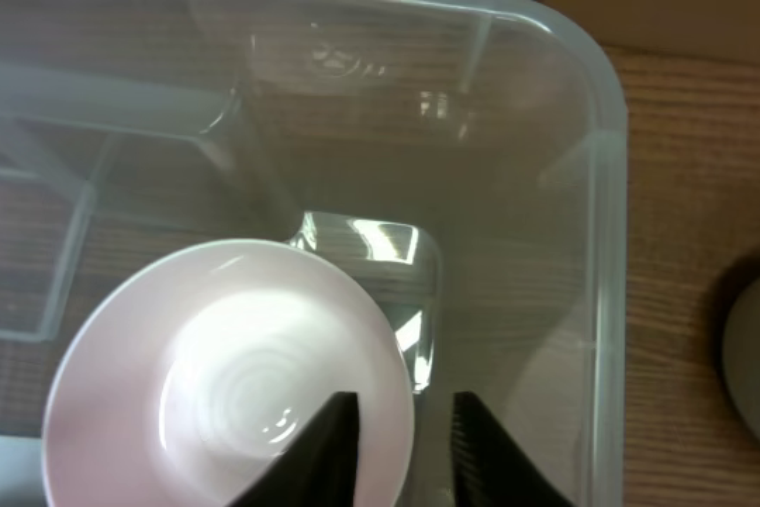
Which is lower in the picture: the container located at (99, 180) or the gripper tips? the gripper tips
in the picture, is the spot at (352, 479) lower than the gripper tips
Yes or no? yes
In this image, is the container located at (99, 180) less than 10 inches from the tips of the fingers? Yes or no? yes
